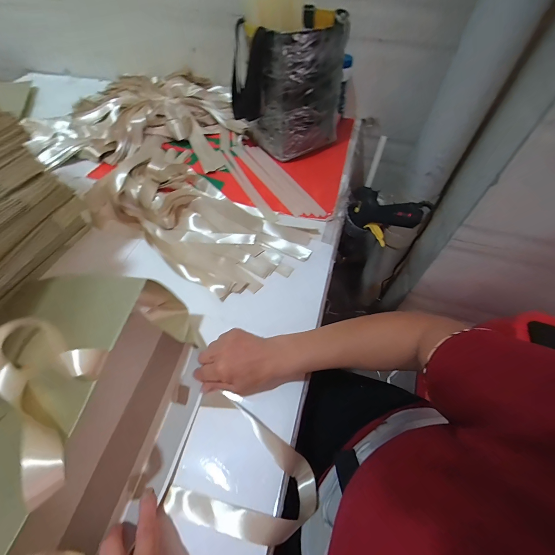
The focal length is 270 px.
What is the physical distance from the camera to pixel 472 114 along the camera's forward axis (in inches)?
22.30

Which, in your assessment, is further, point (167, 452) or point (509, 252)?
point (509, 252)

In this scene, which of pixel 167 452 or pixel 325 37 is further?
pixel 325 37

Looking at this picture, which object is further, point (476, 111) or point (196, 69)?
point (196, 69)

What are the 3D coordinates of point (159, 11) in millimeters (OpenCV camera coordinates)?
(-324, -728, 745)

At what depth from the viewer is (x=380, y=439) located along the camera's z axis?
1.221 feet

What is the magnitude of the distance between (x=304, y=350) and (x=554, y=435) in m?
0.224

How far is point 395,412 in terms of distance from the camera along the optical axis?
16.30 inches

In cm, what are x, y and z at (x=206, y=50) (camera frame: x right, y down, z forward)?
(-20.3, -65.0, 78.1)

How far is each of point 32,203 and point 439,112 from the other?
80.2 centimetres

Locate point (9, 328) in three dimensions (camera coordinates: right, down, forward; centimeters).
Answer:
(-31.8, 6.1, 32.3)

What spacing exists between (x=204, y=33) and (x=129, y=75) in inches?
11.26

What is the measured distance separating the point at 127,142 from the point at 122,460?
2.223ft

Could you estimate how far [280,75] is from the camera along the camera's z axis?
529 mm

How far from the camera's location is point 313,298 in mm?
459

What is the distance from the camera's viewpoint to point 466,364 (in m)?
0.249

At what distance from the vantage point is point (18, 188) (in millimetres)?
412

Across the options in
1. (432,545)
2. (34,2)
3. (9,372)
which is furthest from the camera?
(34,2)

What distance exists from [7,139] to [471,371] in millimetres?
612

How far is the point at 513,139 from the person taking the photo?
0.466m

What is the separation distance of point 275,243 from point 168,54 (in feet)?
2.468

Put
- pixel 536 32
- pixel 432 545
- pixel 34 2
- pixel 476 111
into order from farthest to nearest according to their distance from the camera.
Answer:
pixel 34 2, pixel 476 111, pixel 536 32, pixel 432 545

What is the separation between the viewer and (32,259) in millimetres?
456
